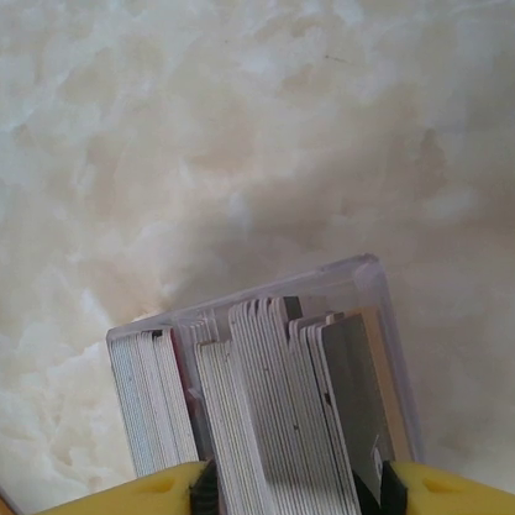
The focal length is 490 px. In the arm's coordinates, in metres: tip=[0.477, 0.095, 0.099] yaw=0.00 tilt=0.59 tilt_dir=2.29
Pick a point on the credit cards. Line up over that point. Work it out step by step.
Credit cards: at (285, 421)
Spot straight below the gripper: (304, 481)
Offset right in the picture ≈ -0.003 m
Offset up in the picture ≈ 0.012 m
Picture right, in the arm's axes = (cos(yaw), sin(yaw)) = (cos(0.00), sin(0.00)) = (1.000, 0.000)
Picture up, in the arm's axes = (-sin(yaw), cos(yaw)) = (0.000, 1.000)
Move = offset right × picture right + offset up × picture up = -0.003 × (1.000, 0.000) + 0.012 × (0.000, 1.000) = (-0.003, 0.012) m
New position = tip + move = (0.477, 0.095) + (-0.003, 0.012) = (0.474, 0.107) m
Distance to move = √((-0.003)² + 0.012²) = 0.012 m
Lined up before the move (within 0.02 m)? 0.012 < 0.02, so yes
